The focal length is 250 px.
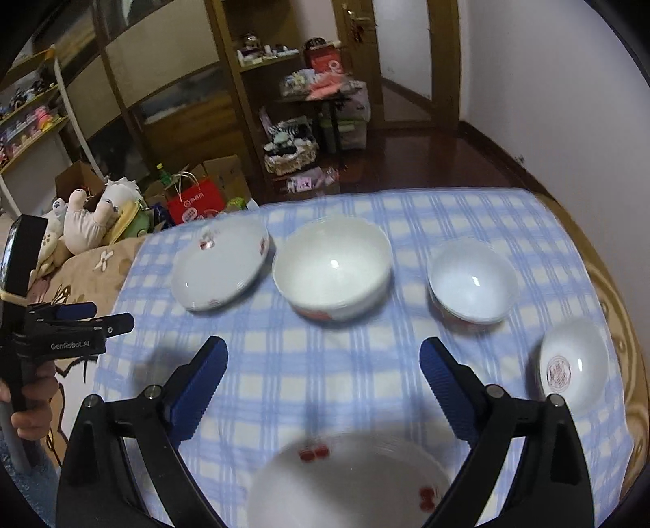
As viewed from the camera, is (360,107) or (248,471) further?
(360,107)

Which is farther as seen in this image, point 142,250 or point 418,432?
point 142,250

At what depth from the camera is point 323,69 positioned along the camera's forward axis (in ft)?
3.918

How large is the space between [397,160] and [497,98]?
896 mm

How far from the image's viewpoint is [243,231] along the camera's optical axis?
0.421 meters

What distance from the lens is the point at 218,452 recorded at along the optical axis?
20.6cm

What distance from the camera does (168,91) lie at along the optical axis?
36.67 inches

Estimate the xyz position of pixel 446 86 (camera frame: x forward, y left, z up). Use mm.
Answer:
(1375, -937, 1406)

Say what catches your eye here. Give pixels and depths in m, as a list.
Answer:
- wooden shelves (269,62): 0.881 m

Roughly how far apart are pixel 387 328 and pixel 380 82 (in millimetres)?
1844

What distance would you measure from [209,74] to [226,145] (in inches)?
17.33

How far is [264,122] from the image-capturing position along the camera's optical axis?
121.2cm

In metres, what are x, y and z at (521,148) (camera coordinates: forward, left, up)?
(1.033, -1.196, 0.738)

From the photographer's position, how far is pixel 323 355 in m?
0.261

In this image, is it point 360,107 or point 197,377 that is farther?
point 360,107

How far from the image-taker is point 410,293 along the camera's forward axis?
0.299 metres

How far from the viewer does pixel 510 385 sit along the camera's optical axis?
0.194 meters

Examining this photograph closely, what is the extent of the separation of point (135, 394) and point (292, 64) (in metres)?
1.530
